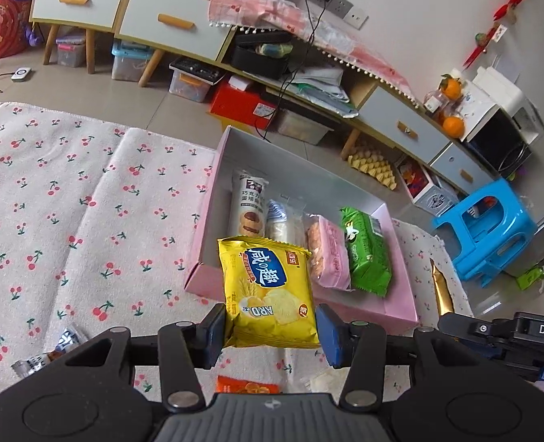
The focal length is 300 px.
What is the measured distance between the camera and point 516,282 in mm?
1713

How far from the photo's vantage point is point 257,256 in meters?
0.150

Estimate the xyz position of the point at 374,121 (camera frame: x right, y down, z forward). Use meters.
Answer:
(0.395, -0.392, 1.080)

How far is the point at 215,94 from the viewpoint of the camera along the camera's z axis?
102.0cm

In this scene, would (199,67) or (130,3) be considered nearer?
(130,3)

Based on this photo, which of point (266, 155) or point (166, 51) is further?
point (166, 51)

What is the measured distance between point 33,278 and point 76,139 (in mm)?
171

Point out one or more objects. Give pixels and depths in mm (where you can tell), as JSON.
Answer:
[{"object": "orange packet", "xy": [247, 387]}, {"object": "white-and-blue packet", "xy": [281, 222], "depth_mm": 306}, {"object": "yellow chip bag", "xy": [267, 292], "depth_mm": 139}, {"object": "green snack pack", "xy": [365, 255], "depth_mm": 320}, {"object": "blue plastic stool", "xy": [488, 228]}, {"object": "cherry-print cloth", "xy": [52, 208], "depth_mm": 216}]

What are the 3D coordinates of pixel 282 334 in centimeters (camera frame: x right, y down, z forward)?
(0.5, 5.1, 12.9)

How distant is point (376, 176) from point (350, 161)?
149 mm

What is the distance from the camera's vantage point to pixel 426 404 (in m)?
0.051

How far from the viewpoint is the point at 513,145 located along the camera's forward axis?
108.0 cm

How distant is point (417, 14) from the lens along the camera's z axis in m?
0.954

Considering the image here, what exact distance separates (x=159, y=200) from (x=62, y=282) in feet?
0.409

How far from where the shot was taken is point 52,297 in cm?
17.6

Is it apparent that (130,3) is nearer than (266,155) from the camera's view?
No

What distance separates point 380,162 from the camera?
4.542ft

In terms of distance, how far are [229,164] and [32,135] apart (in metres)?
0.243
